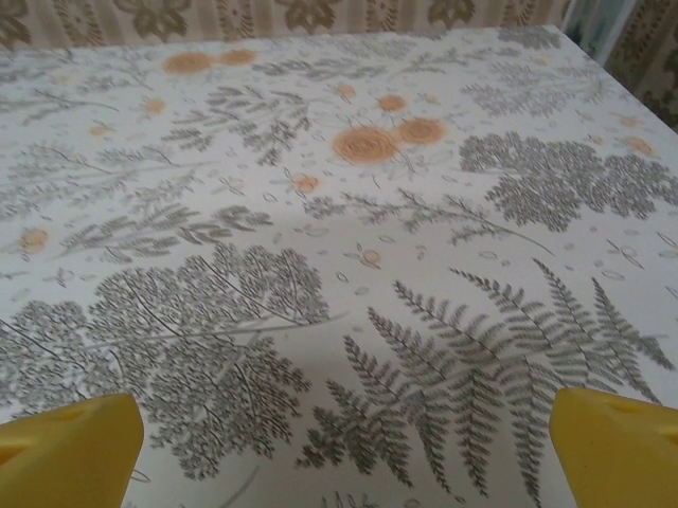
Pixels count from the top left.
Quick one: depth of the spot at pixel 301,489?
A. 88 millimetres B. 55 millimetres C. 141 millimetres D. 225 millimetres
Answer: C.
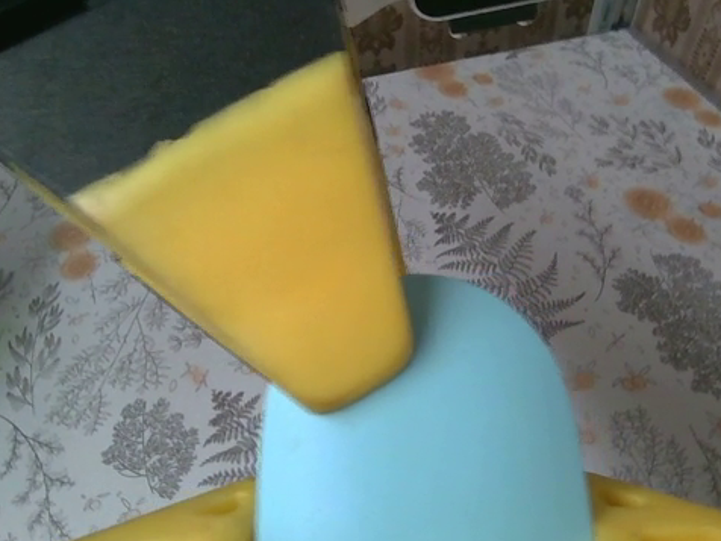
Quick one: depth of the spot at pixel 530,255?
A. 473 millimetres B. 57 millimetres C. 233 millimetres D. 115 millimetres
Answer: A.
